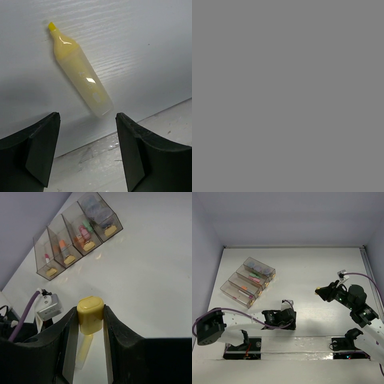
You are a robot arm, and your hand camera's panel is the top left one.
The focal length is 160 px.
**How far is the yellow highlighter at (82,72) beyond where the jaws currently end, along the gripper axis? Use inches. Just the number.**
1.3

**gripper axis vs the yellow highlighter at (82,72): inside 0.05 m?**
yes

